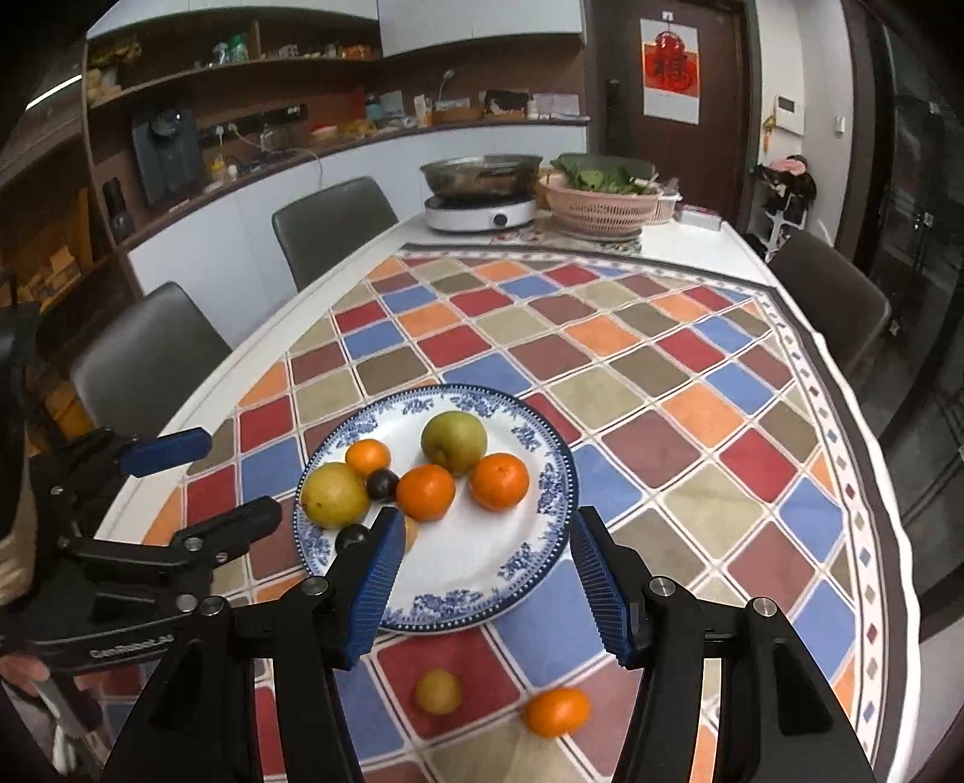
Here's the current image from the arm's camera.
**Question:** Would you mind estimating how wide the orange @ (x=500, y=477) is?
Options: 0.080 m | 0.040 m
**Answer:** 0.040 m

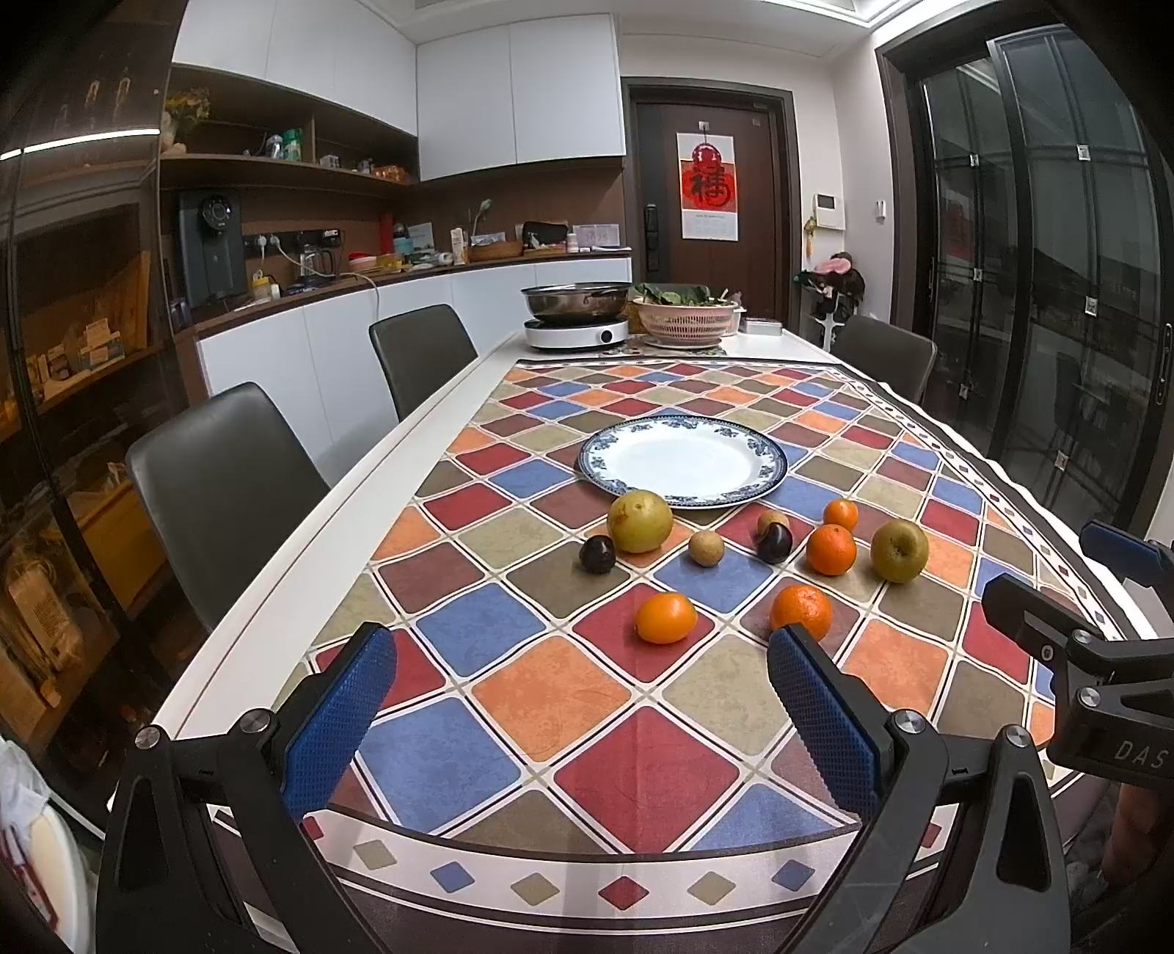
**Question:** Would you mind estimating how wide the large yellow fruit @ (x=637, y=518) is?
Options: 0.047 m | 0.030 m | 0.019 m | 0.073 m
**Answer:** 0.047 m

